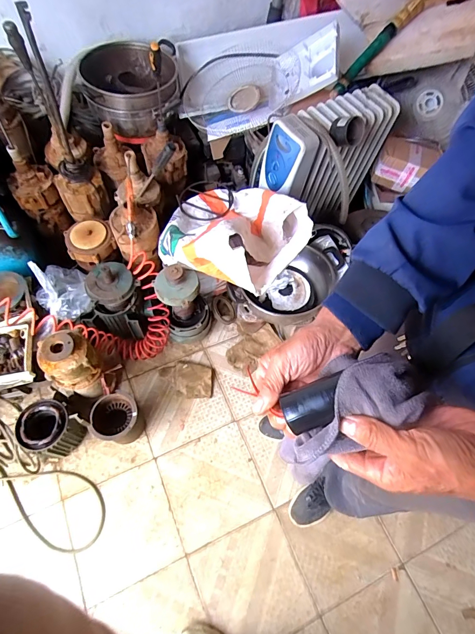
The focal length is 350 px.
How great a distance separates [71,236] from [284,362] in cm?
109.4

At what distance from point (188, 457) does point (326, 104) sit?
1.259 meters

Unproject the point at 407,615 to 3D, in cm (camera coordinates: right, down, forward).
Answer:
(50.3, 88.2, 102.1)

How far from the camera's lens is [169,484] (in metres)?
1.142

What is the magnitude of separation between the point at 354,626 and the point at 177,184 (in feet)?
5.377

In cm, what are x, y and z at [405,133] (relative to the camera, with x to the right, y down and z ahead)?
(65.8, -71.7, 135.2)

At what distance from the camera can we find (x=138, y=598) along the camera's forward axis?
0.997 m

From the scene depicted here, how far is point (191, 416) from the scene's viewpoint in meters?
1.249

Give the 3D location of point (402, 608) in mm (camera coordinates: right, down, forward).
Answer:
(489, 866, 1029)

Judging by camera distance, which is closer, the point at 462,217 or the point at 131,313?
the point at 462,217

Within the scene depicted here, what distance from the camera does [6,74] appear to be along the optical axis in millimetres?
1435

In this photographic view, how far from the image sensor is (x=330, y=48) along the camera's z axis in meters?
1.204

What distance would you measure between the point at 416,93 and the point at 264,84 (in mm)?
614

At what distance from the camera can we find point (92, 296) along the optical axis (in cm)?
112.8

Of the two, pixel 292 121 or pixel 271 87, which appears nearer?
pixel 292 121

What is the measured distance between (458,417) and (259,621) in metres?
1.059

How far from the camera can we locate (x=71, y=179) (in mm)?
1218

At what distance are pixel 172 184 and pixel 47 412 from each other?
97.7cm

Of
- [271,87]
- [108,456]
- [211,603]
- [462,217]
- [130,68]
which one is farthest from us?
[130,68]

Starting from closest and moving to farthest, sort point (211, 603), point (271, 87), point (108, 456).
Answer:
point (211, 603) → point (108, 456) → point (271, 87)

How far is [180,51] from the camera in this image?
1.560 m

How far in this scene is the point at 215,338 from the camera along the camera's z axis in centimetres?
139.9

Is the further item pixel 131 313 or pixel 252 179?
pixel 252 179
